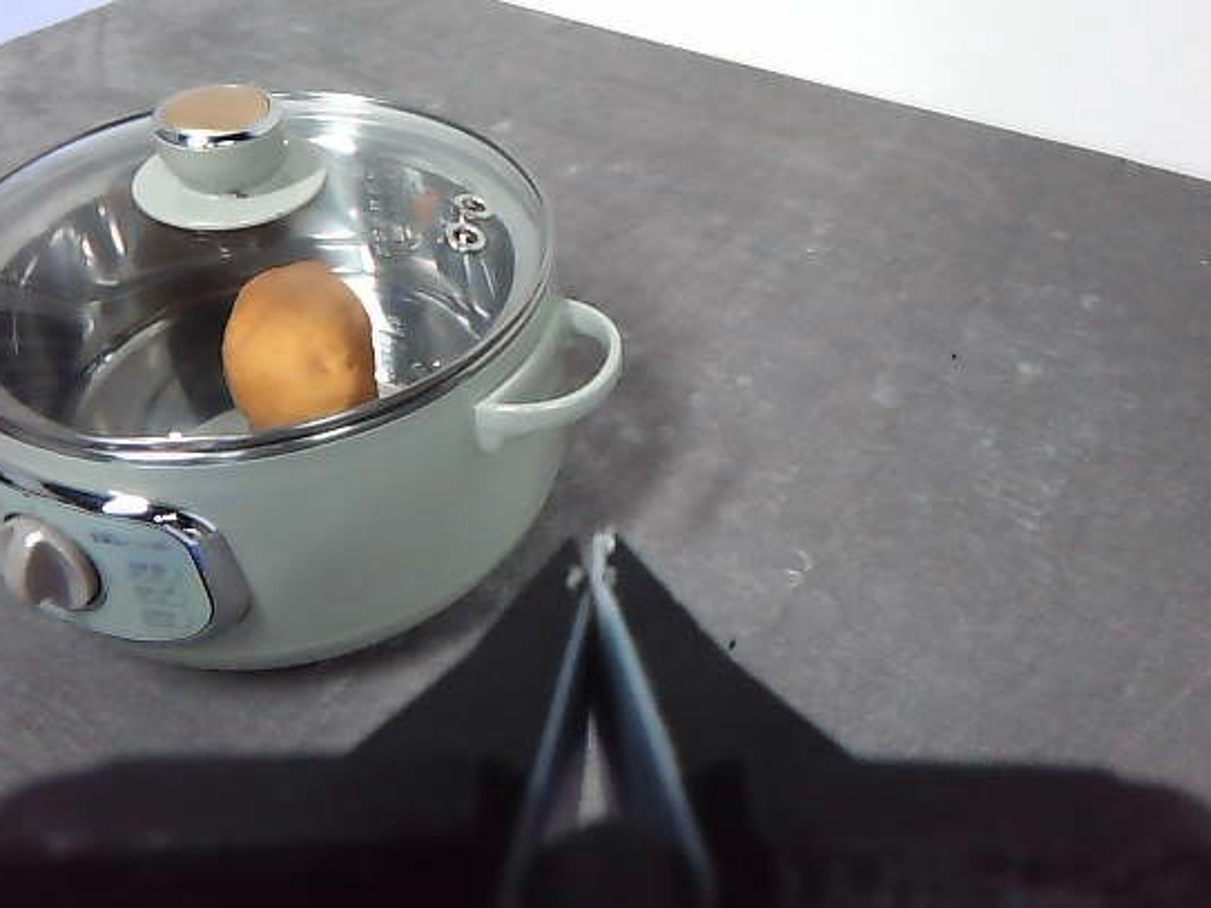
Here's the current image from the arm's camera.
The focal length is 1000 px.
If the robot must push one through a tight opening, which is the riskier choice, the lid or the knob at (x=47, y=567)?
the lid
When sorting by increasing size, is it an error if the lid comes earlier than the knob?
yes
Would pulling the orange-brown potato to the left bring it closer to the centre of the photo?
no
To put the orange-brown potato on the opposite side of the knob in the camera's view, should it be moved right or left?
left
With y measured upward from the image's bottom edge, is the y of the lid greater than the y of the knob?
yes
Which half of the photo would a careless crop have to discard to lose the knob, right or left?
left
